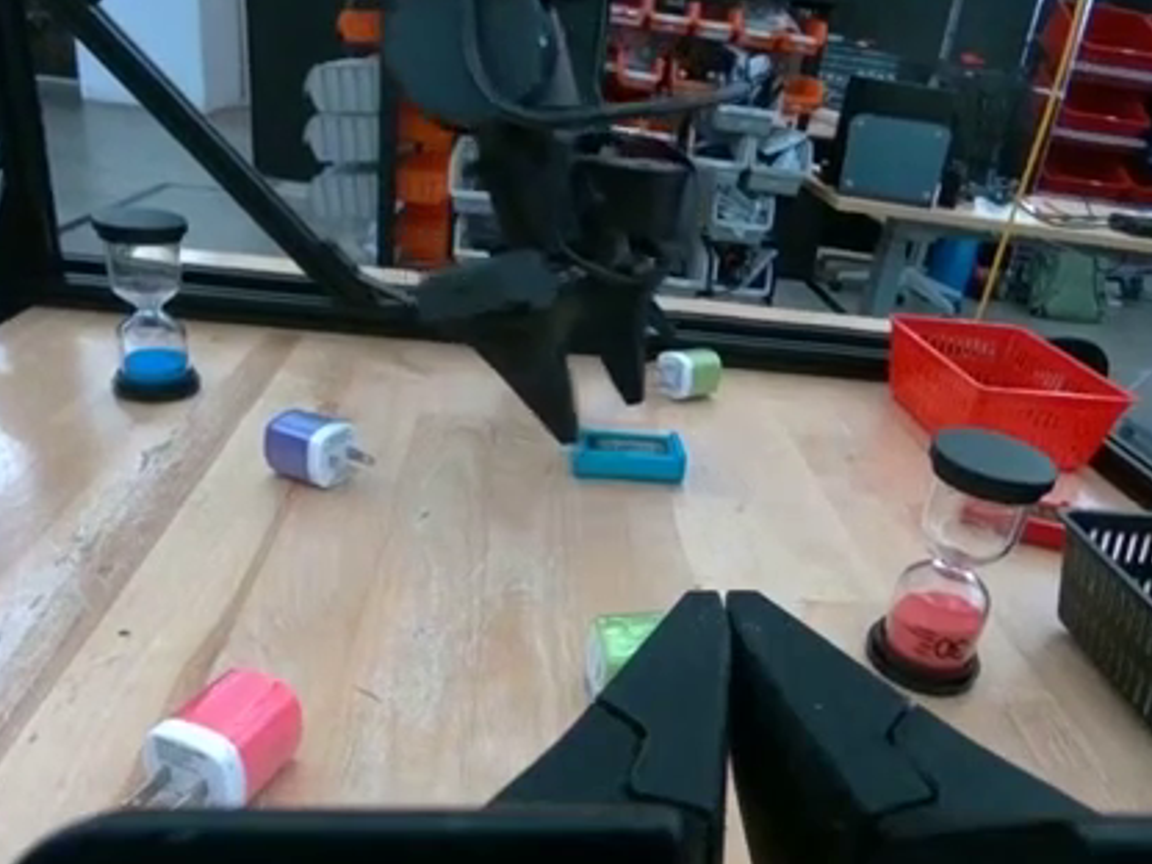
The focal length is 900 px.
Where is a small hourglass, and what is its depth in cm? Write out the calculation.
Location: (139, 231)
Opposite edges: (138, 209), (152, 400)
Span in the image = sqrt((152 - 138)^2 + (400 - 209)^2) = 192 px
True span ≈ 10.3 cm
Distance from the camera = focal length * true span / span in the image = 900 * 10.3 / 192 = 48.3 cm
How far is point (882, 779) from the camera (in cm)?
6.2
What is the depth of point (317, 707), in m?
0.307
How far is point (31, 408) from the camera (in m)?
0.473
